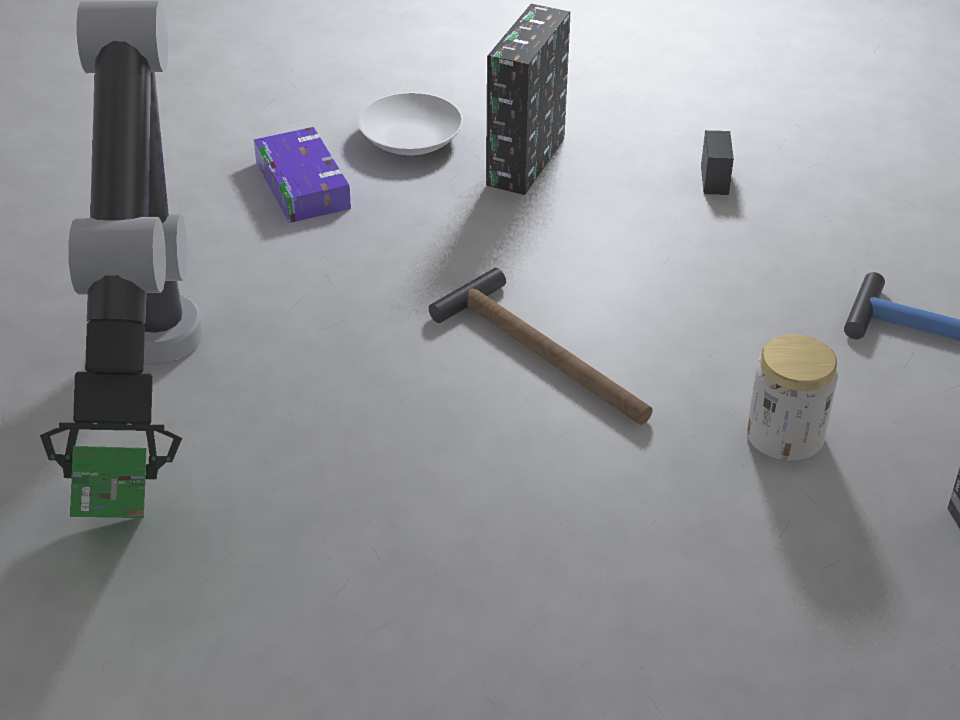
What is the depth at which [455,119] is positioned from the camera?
224.5 centimetres

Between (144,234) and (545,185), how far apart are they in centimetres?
73.9

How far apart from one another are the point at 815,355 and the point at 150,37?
0.807 meters

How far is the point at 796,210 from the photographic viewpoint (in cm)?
212.1

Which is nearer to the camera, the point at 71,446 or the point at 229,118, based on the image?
the point at 71,446

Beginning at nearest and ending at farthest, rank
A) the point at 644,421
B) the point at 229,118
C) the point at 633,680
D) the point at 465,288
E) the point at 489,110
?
the point at 633,680 → the point at 644,421 → the point at 465,288 → the point at 489,110 → the point at 229,118

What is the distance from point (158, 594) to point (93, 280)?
33.2cm

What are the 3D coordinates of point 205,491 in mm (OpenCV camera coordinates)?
(-305, 146, 1710)

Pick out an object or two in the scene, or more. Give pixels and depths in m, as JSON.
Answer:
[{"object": "box", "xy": [717, 162], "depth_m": 2.113}]

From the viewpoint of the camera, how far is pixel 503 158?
6.952ft

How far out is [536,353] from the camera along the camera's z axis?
6.159 feet

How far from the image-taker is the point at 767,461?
1751mm

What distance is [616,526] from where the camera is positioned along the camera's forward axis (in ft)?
5.491

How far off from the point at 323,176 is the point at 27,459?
1.942 feet

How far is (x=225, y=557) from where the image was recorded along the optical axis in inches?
64.44

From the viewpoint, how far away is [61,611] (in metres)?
1.580

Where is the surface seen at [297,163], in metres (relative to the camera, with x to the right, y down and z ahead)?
(-0.252, -0.272, 2.129)

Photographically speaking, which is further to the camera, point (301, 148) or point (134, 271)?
point (301, 148)
